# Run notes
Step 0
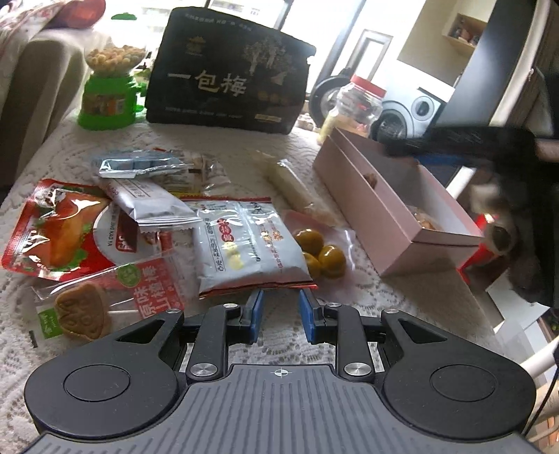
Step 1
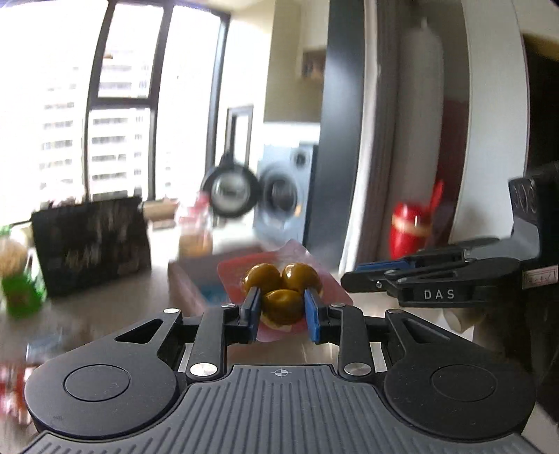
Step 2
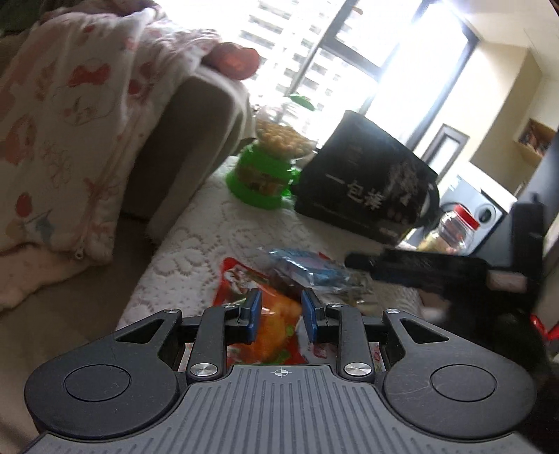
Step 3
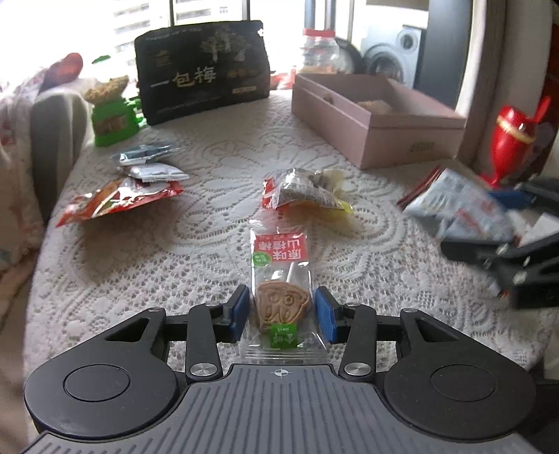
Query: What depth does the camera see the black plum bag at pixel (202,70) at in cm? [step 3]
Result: 36.8
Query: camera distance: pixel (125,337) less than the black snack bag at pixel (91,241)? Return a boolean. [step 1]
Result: True
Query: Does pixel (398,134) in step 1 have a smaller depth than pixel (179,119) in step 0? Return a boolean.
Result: False
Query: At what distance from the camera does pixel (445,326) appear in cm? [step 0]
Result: 22.9
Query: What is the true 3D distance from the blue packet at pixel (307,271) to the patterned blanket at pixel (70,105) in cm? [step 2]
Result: 31.1
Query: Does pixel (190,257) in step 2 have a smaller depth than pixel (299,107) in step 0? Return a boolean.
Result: True
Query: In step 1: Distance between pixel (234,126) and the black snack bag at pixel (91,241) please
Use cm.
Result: 234.2
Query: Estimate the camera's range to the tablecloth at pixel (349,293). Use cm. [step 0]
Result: 21.7
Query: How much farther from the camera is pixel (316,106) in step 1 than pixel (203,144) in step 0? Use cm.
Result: 180.4
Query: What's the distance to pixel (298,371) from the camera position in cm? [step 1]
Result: 6.1
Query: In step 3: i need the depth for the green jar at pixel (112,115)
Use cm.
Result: 32.0
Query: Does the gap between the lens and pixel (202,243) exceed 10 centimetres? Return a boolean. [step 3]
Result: True
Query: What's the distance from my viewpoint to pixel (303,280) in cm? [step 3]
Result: 15.0
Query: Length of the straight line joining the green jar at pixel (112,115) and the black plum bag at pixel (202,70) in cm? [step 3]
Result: 16.7
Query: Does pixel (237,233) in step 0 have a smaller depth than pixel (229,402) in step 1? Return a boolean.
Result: False
